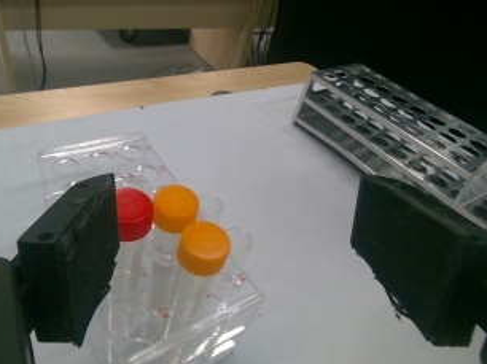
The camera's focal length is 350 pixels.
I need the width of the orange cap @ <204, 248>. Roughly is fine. 0.02 meters, roughly.
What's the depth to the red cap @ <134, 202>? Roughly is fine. I'd say 0.14 meters.
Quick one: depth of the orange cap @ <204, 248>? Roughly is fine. It's about 0.14 meters away.
